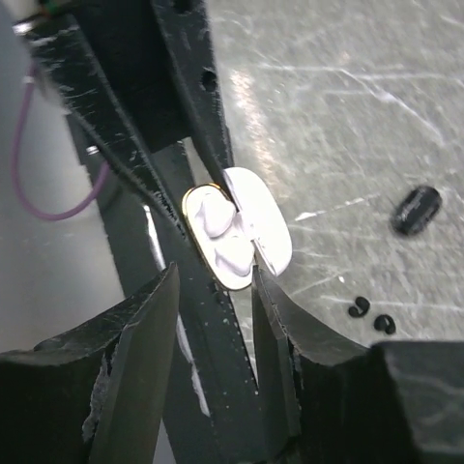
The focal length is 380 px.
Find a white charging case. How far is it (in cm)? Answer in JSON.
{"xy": [226, 234], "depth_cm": 17.1}
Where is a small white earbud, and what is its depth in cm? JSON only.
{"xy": [235, 250], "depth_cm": 16.9}
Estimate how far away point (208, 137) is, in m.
0.177
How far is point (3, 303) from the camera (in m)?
0.439
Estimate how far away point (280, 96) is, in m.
0.470
